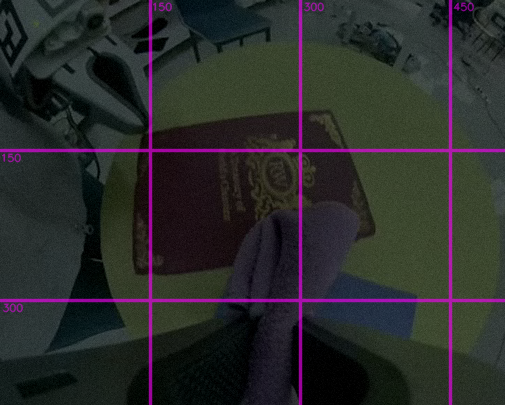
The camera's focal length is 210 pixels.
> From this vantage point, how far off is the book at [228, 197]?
19.3 cm
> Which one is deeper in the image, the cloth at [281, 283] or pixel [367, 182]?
pixel [367, 182]
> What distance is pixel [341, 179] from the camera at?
19.3 cm
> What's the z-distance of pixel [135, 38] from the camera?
136.3 cm
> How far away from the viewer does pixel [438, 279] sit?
20.4 cm
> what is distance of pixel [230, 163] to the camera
20.6 cm
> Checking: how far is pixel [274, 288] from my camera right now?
9.6 cm
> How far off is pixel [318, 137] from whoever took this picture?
21.2 cm
